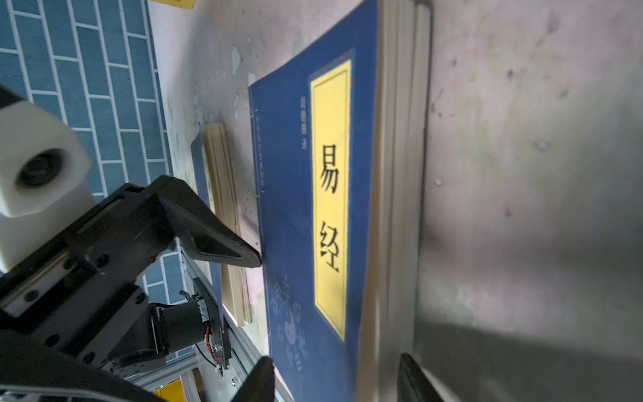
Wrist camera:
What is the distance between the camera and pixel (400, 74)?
7.6 cm
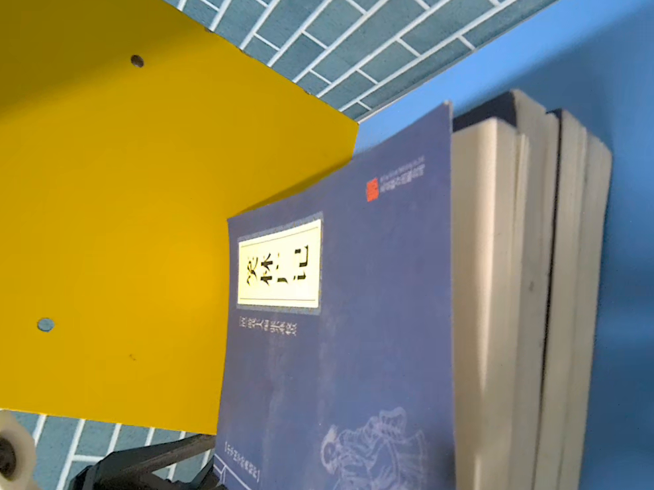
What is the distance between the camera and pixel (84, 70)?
24.2 cm
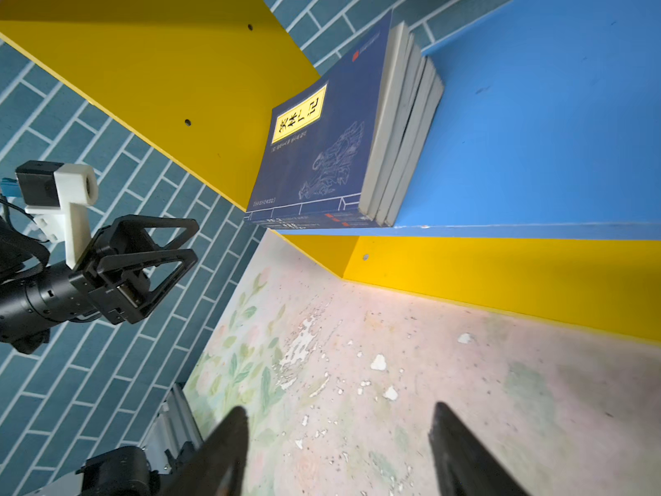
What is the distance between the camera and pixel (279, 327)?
49.0 cm
